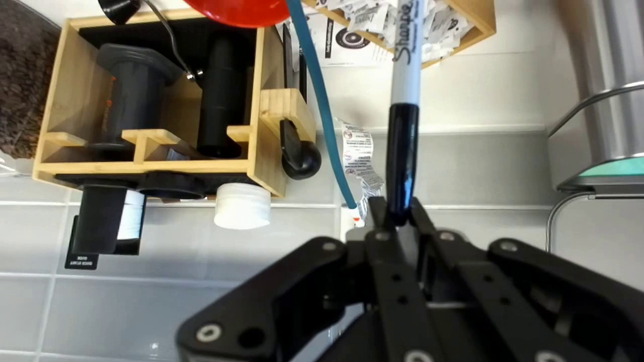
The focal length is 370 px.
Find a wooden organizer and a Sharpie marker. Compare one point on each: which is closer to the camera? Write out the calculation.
Wooden organizer: at (79, 88), depth ≈ 46.3 cm
Sharpie marker: at (408, 49), depth ≈ 14.7 cm
Compare the depths: 14.7 < 46.3
Closer to the camera: Sharpie marker
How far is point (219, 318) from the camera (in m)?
0.088
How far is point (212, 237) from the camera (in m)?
0.504
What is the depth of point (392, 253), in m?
0.116
